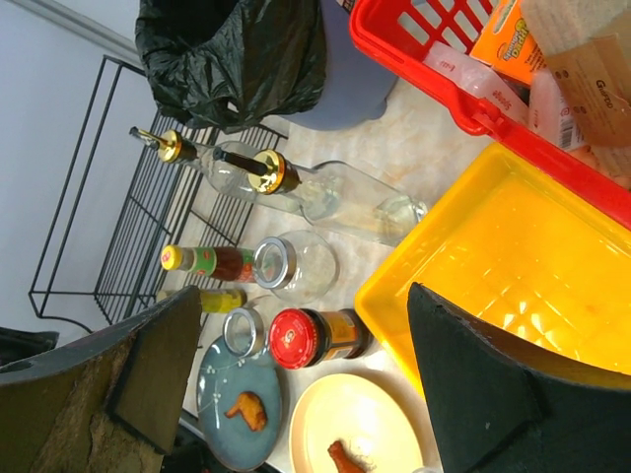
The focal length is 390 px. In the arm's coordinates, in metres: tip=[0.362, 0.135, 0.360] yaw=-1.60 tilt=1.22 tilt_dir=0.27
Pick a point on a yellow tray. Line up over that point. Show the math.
Yellow tray: at (509, 246)
Where the gripper would land: (508, 319)
Gap right in the image: about 0.010 m
Gap up in the image: about 0.077 m
Image right, in the arm's axes = (cos(yaw), sin(yaw)) = (cos(-1.60), sin(-1.60)) = (-0.029, -1.000)
Image up, in the arm's axes = (-sin(yaw), cos(yaw)) = (1.000, -0.029)
Move = gap right * image right + gap up * image up = 0.010 * (-0.029, -1.000) + 0.077 * (1.000, -0.029) = (0.077, -0.012) m
New position = tip + move = (0.362, 0.135) + (0.077, -0.012) = (0.439, 0.123) m
Distance to move = sqrt(0.077^2 + (-0.012)^2) = 0.078 m
Lined up before the move (within 0.02 m)? 0.078 >= 0.02, so no
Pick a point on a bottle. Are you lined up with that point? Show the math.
Bottle: at (224, 263)
Where the gripper would land: (508, 319)
Gap right in the image: about -0.344 m
Gap up in the image: about 0.081 m
Image right, in the arm's axes = (cos(yaw), sin(yaw)) = (cos(-1.60), sin(-1.60)) = (-0.029, -1.000)
Image up, in the arm's axes = (-sin(yaw), cos(yaw)) = (1.000, -0.029)
Move = gap right * image right + gap up * image up = -0.344 * (-0.029, -1.000) + 0.081 * (1.000, -0.029) = (0.091, 0.342) m
New position = tip + move = (0.362, 0.135) + (0.091, 0.342) = (0.453, 0.477) m
Distance to move = sqrt(0.091^2 + 0.342^2) = 0.354 m
Lined up (within 0.02 m)? 0.354 >= 0.02, so no
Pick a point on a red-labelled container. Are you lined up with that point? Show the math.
Red-labelled container: at (378, 33)
Where the gripper would land: (508, 319)
Gap right in the image: about -0.022 m
Gap up in the image: about 0.211 m
Image right, in the arm's axes = (cos(yaw), sin(yaw)) = (cos(-1.60), sin(-1.60)) = (-0.029, -1.000)
Image up, in the arm's axes = (-sin(yaw), cos(yaw)) = (1.000, -0.029)
Move = gap right * image right + gap up * image up = -0.022 * (-0.029, -1.000) + 0.211 * (1.000, -0.029) = (0.212, 0.016) m
New position = tip + move = (0.362, 0.135) + (0.212, 0.016) = (0.574, 0.151) m
Distance to move = sqrt(0.212^2 + 0.016^2) = 0.213 m
Lined up (within 0.02 m)? 0.213 >= 0.02, so no
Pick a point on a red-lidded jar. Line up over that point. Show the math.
Red-lidded jar: at (308, 337)
Where the gripper would land: (508, 319)
Gap right in the image: about -0.172 m
Gap up in the image: about -0.020 m
Image right, in the arm's axes = (cos(yaw), sin(yaw)) = (cos(-1.60), sin(-1.60)) = (-0.029, -1.000)
Image up, in the arm's axes = (-sin(yaw), cos(yaw)) = (1.000, -0.029)
Move = gap right * image right + gap up * image up = -0.172 * (-0.029, -1.000) + (-0.020) * (1.000, -0.029) = (-0.015, 0.173) m
New position = tip + move = (0.362, 0.135) + (-0.015, 0.173) = (0.347, 0.308) m
Distance to move = sqrt((-0.015)^2 + 0.173^2) = 0.174 m
Lined up before the move (within 0.02 m)? 0.174 >= 0.02, so no
